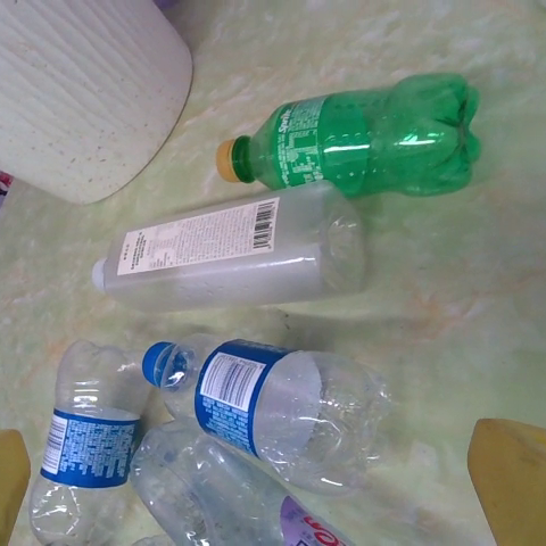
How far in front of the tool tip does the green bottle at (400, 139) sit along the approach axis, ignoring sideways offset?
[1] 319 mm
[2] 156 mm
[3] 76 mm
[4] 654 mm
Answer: 2
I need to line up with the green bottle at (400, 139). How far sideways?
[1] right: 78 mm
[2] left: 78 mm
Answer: 1
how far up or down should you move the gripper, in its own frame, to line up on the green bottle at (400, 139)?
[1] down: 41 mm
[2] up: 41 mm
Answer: 2
